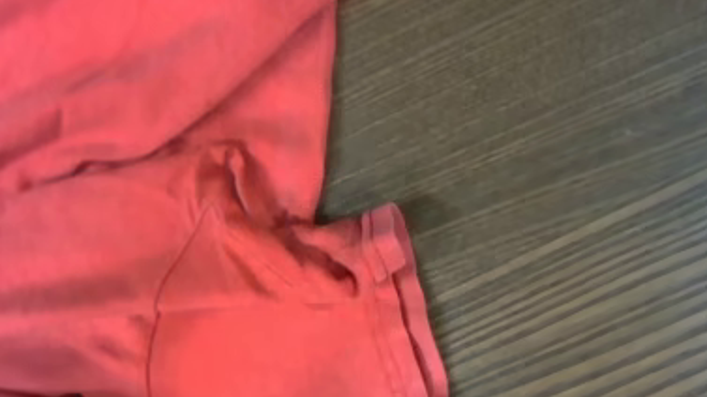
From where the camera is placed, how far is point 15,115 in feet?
0.940

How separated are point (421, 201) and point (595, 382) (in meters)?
0.104

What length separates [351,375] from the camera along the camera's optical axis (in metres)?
0.263

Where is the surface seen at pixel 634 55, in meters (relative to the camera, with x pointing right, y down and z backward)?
(0.111, -0.057, -0.232)

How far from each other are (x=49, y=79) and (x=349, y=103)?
0.450 feet

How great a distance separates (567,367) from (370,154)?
12.1 centimetres

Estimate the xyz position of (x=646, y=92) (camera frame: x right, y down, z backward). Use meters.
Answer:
(0.116, -0.042, -0.232)

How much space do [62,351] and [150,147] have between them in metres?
0.104

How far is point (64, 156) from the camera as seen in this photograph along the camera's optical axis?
11.14 inches

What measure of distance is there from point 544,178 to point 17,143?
0.235m

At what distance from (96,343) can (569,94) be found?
0.768 feet

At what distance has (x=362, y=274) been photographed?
25.9 cm

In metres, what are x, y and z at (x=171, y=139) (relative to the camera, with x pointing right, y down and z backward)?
(-0.079, -0.026, -0.273)

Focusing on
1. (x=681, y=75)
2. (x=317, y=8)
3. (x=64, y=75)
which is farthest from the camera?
(x=64, y=75)

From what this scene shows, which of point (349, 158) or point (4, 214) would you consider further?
point (4, 214)

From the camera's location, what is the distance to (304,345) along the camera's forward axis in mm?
267

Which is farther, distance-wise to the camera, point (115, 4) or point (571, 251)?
point (115, 4)

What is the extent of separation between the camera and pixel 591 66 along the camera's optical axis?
23.5 centimetres

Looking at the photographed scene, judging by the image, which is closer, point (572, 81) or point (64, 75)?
point (572, 81)

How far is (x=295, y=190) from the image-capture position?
0.263 metres

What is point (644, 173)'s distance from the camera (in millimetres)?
234

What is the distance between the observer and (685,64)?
228 mm

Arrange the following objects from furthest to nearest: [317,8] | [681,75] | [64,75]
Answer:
[64,75], [317,8], [681,75]
